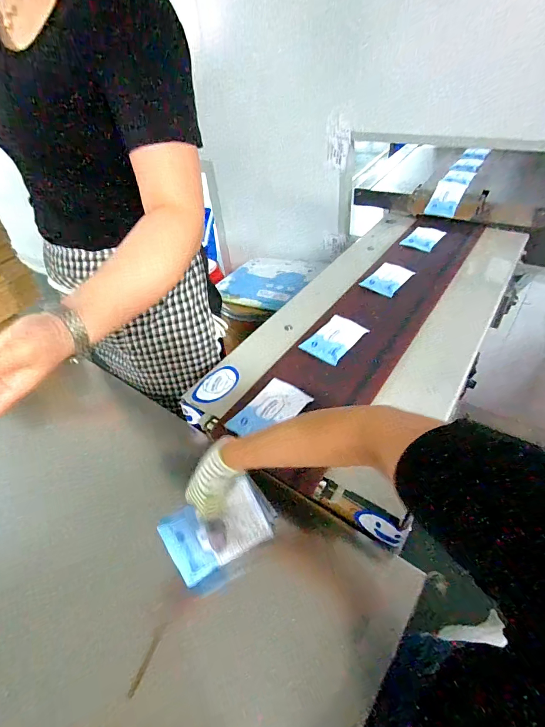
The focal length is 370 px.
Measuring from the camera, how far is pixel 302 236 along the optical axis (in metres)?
1.784

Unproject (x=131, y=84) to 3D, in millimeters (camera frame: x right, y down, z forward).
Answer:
(-204, -405, 530)

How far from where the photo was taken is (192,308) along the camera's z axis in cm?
73.7

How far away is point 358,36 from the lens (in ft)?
4.121

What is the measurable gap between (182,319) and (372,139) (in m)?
1.120

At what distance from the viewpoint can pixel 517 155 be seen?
4.303ft

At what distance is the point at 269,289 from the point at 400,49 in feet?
2.900

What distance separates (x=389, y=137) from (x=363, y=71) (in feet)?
0.746

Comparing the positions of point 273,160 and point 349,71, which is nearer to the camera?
point 349,71

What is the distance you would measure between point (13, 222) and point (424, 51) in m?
1.369

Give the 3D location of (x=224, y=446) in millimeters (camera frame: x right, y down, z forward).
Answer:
(-63, 108, 478)

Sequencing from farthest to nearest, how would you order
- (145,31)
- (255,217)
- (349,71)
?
(255,217)
(349,71)
(145,31)

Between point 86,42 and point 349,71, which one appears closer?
point 86,42

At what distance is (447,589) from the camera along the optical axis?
37.4 cm

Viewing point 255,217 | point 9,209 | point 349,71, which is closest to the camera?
point 9,209

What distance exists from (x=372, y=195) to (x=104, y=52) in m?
1.206

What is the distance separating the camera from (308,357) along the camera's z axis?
0.754 meters

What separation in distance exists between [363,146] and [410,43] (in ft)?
1.033

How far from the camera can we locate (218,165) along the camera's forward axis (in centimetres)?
181.9

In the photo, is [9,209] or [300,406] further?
[9,209]

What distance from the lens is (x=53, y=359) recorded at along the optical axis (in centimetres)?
34.9

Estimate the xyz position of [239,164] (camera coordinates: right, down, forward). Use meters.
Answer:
(-0.160, -0.978, 1.792)

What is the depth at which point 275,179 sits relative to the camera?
1735mm
